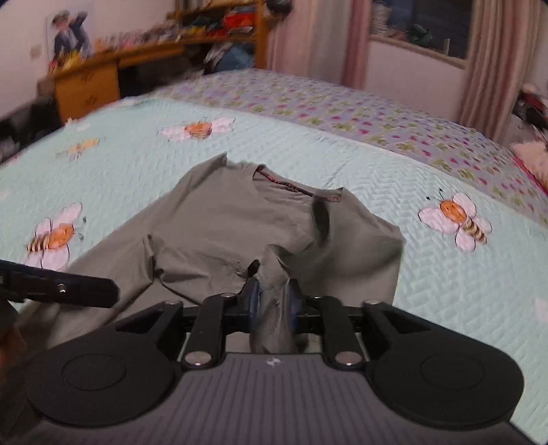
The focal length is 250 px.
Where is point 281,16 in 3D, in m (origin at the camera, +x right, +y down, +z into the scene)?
(0.035, -1.654, 1.541)

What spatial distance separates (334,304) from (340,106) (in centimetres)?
85.2

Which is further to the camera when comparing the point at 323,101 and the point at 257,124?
the point at 323,101

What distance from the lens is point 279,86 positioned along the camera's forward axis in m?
0.98

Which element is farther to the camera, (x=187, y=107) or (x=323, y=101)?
(x=323, y=101)

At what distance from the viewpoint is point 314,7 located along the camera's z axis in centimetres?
141.3

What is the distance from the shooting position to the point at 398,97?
168.1cm

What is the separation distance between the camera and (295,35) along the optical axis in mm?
1618

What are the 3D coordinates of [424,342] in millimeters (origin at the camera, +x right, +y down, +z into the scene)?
(40, 32, 56)

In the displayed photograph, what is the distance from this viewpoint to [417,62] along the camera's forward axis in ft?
4.76

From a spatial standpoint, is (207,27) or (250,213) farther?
(207,27)

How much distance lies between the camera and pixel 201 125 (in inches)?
22.32

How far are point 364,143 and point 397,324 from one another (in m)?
0.54

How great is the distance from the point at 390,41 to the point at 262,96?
147.7 centimetres

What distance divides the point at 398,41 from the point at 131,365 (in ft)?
7.34

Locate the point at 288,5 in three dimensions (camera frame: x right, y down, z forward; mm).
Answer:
(92, -1695, 1442)

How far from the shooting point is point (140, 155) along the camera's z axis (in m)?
0.44

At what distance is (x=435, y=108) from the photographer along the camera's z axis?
1.57 m

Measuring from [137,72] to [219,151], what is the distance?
1.58m

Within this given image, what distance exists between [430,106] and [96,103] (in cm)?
230.6

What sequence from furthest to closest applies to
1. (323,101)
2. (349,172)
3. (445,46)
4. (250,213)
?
1. (445,46)
2. (323,101)
3. (349,172)
4. (250,213)

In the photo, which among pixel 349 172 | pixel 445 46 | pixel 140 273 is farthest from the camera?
pixel 445 46

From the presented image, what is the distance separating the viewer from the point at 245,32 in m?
1.56
